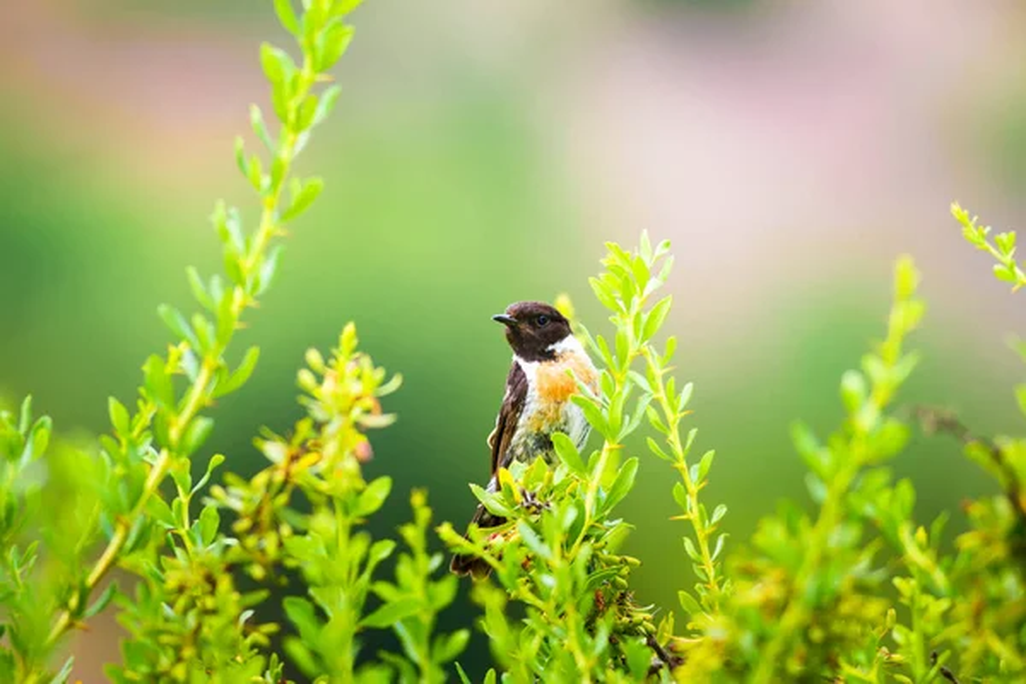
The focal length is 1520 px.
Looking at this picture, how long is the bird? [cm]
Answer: 12.0
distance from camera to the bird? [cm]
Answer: 66.1
